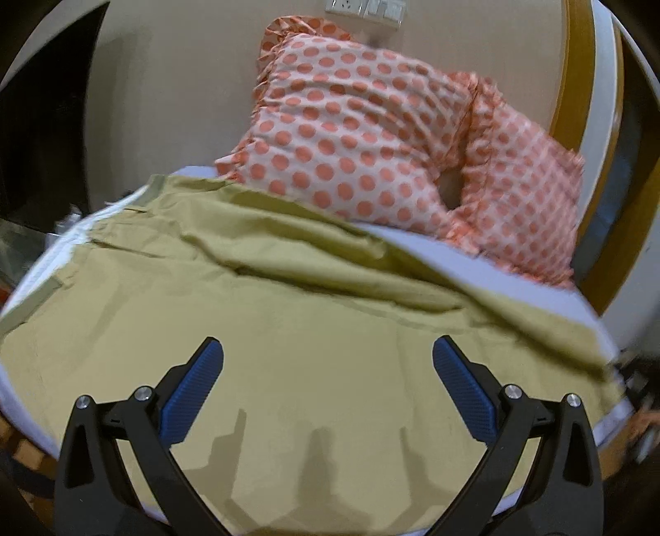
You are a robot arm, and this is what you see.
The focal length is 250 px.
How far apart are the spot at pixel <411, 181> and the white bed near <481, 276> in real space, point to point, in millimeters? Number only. 213
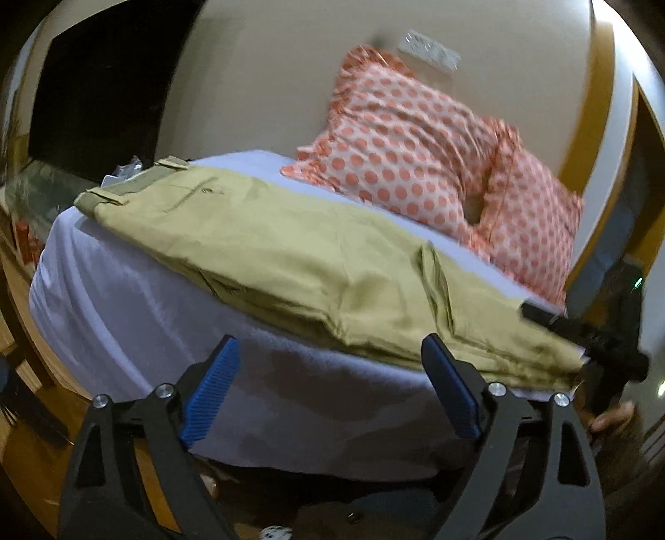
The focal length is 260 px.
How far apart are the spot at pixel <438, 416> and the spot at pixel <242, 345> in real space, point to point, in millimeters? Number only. 165
